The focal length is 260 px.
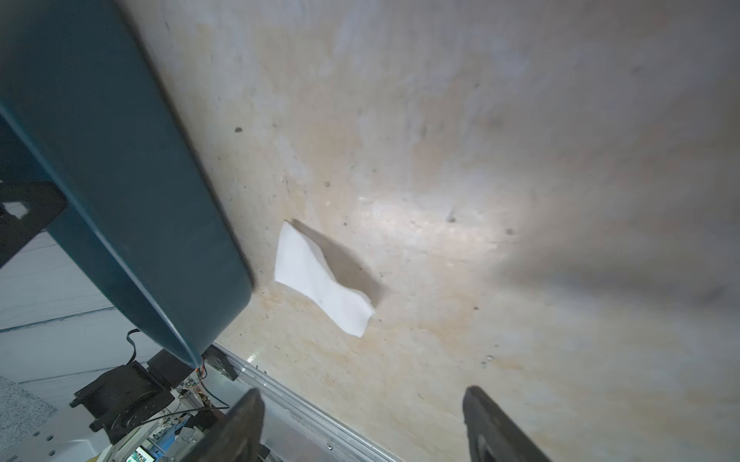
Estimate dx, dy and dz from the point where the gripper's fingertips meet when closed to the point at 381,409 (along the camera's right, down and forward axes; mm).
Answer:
(14, 85, 134)

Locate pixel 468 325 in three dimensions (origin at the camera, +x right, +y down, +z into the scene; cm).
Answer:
(5.1, 3.6, 12.6)

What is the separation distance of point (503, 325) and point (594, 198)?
61mm

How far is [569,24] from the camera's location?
6.1 centimetres

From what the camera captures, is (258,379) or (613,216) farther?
(258,379)

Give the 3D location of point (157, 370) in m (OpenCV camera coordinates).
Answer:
(-0.334, 0.186, 0.415)

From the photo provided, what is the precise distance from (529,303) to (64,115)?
0.208 metres

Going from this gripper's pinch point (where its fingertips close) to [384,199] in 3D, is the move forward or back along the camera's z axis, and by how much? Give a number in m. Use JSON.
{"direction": "forward", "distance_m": 0.018}

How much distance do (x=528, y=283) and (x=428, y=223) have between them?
0.143 feet

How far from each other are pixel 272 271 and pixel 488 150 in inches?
6.54

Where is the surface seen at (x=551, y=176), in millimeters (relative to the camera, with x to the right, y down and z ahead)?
(56, -19, 78)

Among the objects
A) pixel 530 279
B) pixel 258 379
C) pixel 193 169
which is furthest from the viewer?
pixel 258 379

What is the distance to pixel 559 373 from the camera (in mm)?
114

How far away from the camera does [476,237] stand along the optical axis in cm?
10.1

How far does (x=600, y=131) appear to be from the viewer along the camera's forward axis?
6.8 centimetres

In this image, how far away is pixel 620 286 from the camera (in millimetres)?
84

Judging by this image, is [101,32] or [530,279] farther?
[101,32]

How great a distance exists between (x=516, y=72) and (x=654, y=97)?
30 mm

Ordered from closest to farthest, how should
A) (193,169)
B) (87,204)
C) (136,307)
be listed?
(87,204) → (193,169) → (136,307)

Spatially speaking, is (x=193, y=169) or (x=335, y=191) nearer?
(x=335, y=191)

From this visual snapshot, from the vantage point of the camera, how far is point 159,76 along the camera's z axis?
0.144 m

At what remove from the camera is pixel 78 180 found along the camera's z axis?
0.381ft

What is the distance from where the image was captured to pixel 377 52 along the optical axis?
0.277ft

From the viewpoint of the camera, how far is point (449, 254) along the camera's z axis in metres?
0.111

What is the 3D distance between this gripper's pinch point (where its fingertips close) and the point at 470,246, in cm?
6.6

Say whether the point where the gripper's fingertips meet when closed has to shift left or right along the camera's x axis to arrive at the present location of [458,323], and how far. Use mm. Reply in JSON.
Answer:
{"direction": "right", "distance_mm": 46}

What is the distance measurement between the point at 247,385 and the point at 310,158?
1.424 feet
